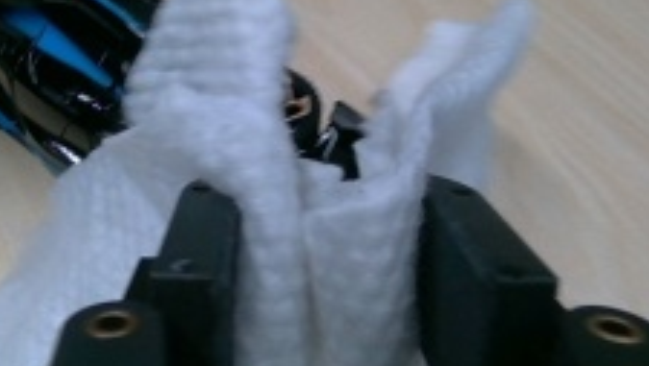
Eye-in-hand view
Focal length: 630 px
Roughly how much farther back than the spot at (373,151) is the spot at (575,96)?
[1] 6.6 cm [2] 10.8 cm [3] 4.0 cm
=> 2
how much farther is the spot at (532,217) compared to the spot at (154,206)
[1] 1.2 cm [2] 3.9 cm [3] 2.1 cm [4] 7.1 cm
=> 4
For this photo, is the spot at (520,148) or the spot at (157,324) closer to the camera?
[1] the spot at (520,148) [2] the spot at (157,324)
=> 2
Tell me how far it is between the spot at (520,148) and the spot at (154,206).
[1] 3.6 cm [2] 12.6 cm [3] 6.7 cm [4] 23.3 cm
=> 2
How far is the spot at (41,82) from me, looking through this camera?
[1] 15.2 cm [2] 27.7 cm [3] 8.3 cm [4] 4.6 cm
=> 1
